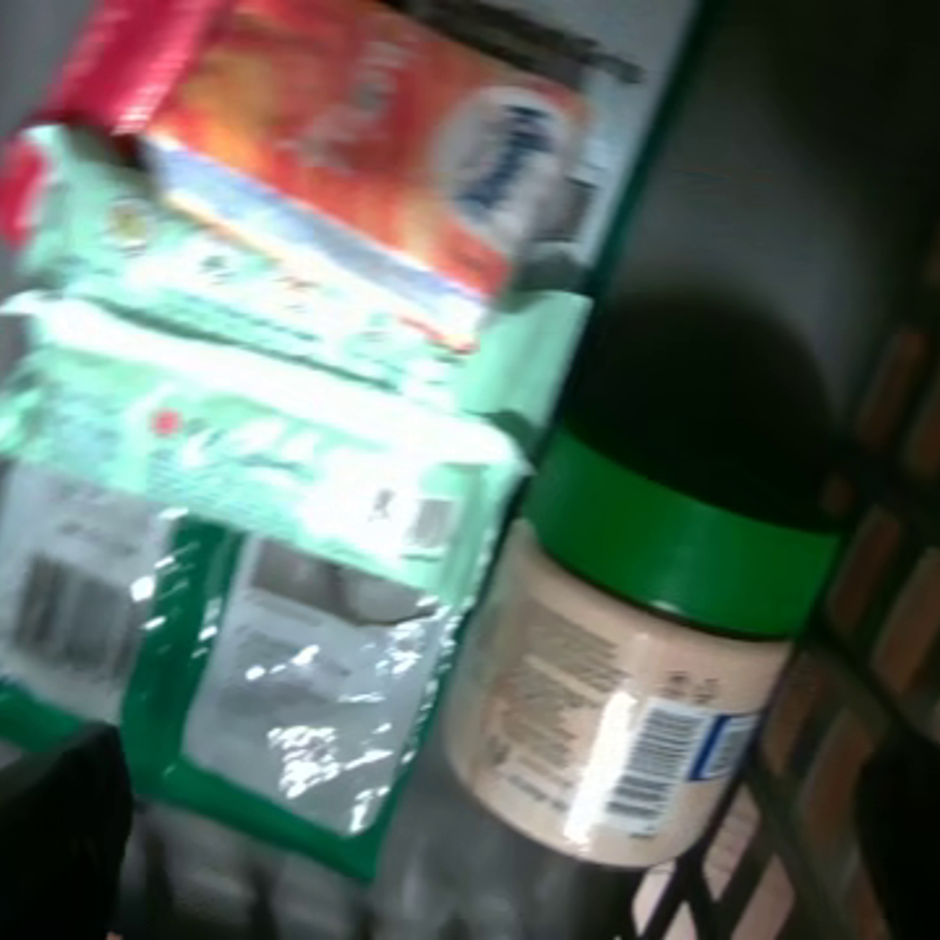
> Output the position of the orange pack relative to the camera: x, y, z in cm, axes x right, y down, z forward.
(-2.5, -6.2, 16.0)
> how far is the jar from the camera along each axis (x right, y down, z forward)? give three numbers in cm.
(3.0, 2.9, 16.6)
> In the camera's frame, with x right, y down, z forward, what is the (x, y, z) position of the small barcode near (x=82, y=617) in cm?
(-11.8, 4.2, 24.5)
